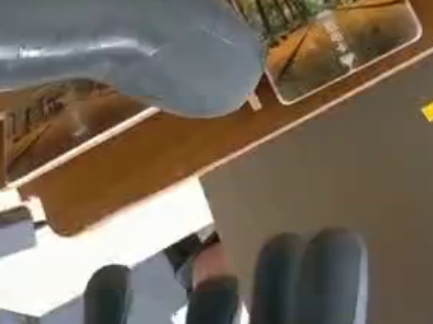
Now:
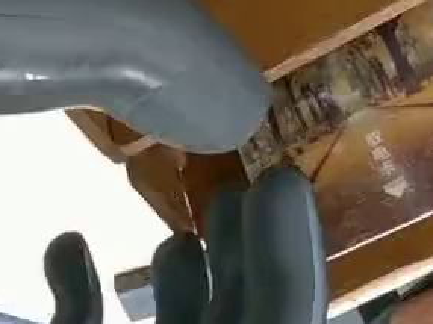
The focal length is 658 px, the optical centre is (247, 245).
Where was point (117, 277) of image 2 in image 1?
out of view
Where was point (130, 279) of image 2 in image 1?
out of view
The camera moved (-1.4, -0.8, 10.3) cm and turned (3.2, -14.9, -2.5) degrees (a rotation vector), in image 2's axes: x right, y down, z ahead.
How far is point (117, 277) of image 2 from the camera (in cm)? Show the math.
Same point in image 1: out of view, so can't triangulate
Estimated depth: about 41.3 cm
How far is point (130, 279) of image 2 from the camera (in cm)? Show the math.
Same point in image 1: out of view, so can't triangulate
Estimated depth: about 41.5 cm
